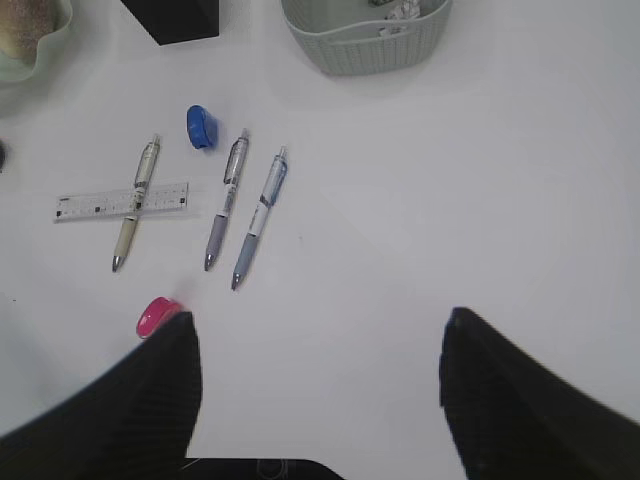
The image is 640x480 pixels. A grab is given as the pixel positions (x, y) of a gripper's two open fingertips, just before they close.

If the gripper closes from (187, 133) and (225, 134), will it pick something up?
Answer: Yes

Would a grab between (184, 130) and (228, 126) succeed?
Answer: Yes

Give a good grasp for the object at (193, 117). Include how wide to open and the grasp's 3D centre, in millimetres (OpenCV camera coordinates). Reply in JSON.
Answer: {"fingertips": [[185, 154], [223, 111]], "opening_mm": 59, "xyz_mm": [-122, -91, 511]}

